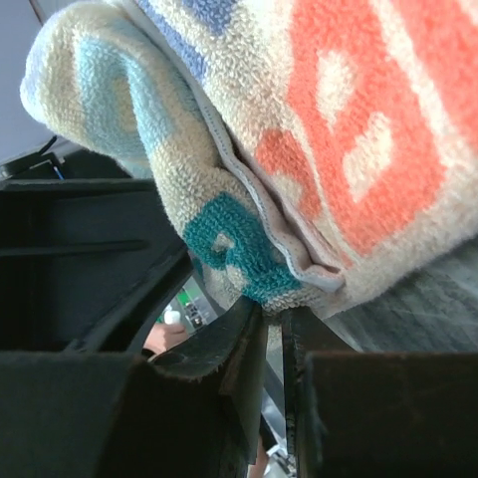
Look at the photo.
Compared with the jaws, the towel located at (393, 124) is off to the right.
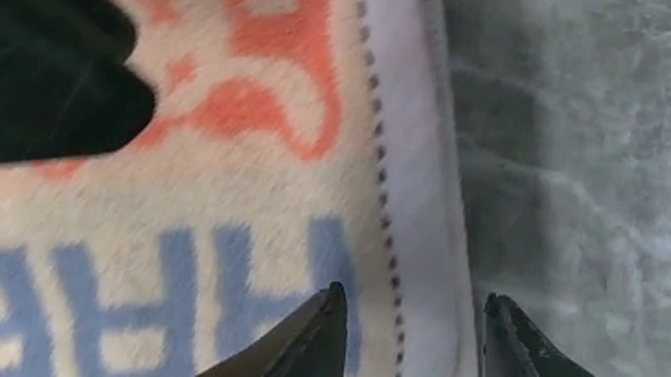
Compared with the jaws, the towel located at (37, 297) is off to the left.
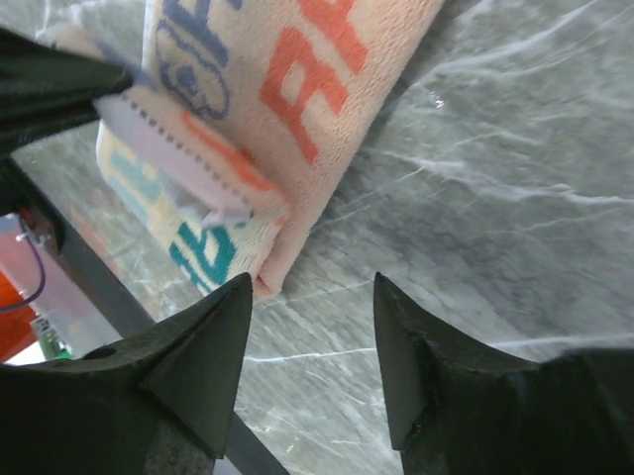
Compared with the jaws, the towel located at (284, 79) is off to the left.
